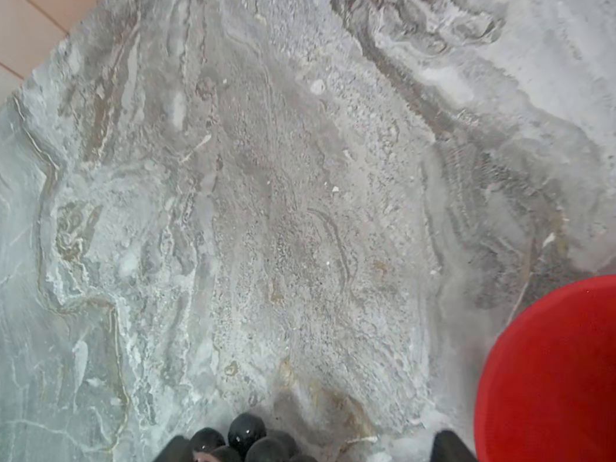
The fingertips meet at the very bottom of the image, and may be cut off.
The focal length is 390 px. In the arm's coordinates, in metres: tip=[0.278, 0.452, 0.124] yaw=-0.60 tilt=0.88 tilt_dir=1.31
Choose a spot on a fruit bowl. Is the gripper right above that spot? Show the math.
Fruit bowl: pixel (610, 358)
Spot straight below the gripper: (389, 417)
Error right in the picture ~ 0.085 m
Error up in the picture ~ 0.022 m
Picture right, in the arm's axes = (cos(yaw), sin(yaw)) = (cos(-0.60), sin(-0.60)) = (0.825, -0.565)
Picture up, in the arm's axes = (-sin(yaw), cos(yaw)) = (0.565, 0.825)
Move = error right * picture right + error up * picture up = 0.085 * (0.825, -0.565) + 0.022 * (0.565, 0.825) = (0.083, -0.030) m
Target = tip + move = (0.278, 0.452) + (0.083, -0.030) = (0.361, 0.422) m
Length of the move = sqrt(0.083**2 + (-0.030)**2) = 0.088 m
Lined up (within 0.02 m)? 0.088 >= 0.02, so no
